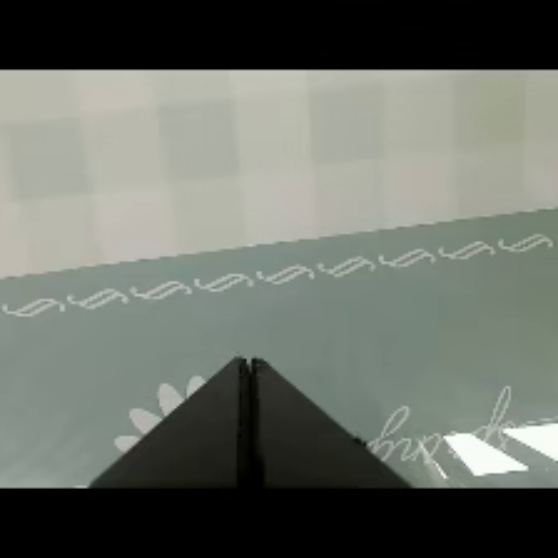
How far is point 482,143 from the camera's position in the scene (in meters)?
0.322

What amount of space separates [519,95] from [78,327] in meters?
0.268

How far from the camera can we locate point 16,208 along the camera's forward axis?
0.311m

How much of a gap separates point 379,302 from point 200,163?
0.415ft

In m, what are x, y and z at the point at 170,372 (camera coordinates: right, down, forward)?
(-0.051, 0.047, 0.340)

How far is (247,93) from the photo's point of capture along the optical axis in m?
0.306

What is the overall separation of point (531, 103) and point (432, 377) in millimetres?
161

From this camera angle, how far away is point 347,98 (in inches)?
12.22

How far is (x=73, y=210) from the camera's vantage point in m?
0.313

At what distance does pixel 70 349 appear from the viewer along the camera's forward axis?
332 millimetres

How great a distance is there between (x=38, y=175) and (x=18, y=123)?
0.027 metres

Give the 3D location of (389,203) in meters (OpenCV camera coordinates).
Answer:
(0.071, -0.047, 0.326)

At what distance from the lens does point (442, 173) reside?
0.324m

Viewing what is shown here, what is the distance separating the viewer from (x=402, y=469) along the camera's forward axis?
36.8cm

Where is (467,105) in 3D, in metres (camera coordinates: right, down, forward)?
(0.110, -0.097, 0.316)

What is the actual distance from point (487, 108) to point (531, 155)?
0.037 metres

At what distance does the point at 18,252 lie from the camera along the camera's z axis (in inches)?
12.47

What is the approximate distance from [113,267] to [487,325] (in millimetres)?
215
